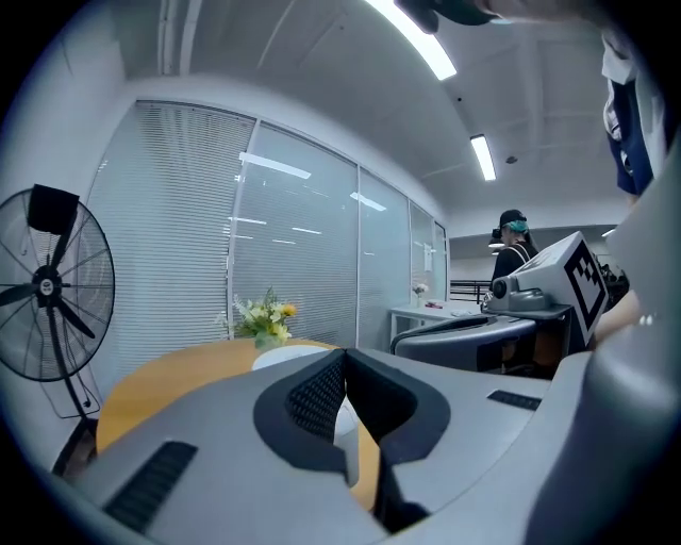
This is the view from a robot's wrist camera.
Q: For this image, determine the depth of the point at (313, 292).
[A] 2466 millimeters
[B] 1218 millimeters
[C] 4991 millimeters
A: [B] 1218 millimeters
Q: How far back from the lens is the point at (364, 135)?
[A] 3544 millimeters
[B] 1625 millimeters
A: [B] 1625 millimeters
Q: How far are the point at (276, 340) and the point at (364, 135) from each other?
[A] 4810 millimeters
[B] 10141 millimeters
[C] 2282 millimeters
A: [C] 2282 millimeters
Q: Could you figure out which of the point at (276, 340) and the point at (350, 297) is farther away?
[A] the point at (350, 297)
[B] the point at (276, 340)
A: [A] the point at (350, 297)
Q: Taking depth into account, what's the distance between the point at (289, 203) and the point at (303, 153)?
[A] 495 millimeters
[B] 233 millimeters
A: [A] 495 millimeters
